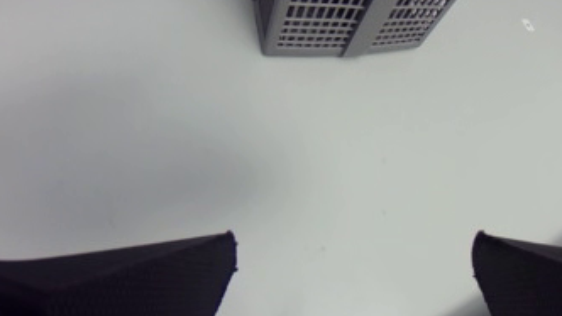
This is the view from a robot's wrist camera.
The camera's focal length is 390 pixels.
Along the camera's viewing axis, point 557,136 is 317 millimetres out.
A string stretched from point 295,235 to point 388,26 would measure 168 millimetres.
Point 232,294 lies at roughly 224 millimetres from the camera.
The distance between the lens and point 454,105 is 306 millimetres.
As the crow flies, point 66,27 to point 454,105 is 341 millimetres.
